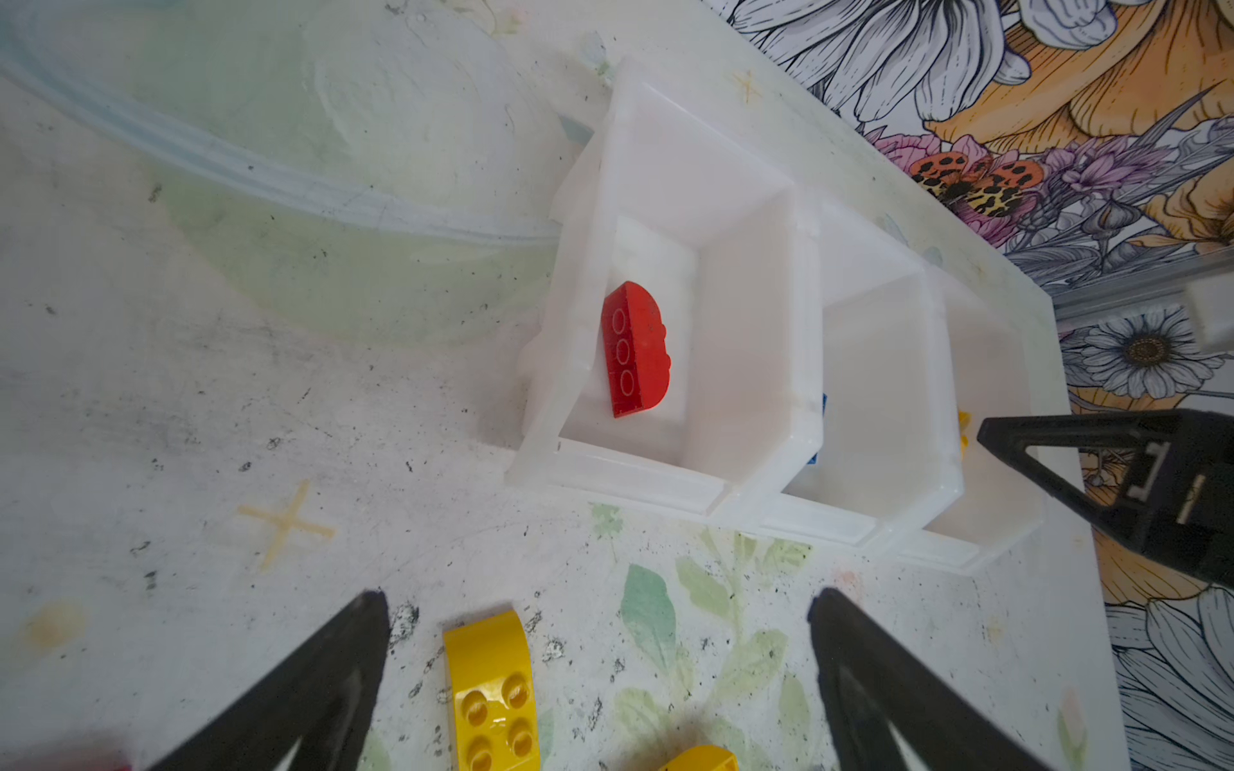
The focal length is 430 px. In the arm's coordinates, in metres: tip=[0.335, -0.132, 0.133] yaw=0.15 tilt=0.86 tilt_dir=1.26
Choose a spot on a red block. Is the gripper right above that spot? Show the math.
Red block: at (636, 354)
Going straight down, the gripper lands at: (475, 562)
Offset right in the image ≈ 0.066 m
Offset up in the image ≈ 0.092 m
Image right, in the arm's axes = (cos(yaw), sin(yaw)) = (cos(0.15), sin(0.15)) = (0.989, 0.149)
Image up, in the arm's axes = (-sin(yaw), cos(yaw)) = (-0.149, 0.989)
Move = offset right × image right + offset up × image up = 0.066 × (0.989, 0.149) + 0.092 × (-0.149, 0.989) = (0.052, 0.101) m
Goal = tip + move = (0.335, -0.132) + (0.052, 0.101) = (0.387, -0.031) m
Length of the move = √(0.052² + 0.101²) = 0.114 m
Lined up (within 0.02 m)? 0.114 ≥ 0.02, so no
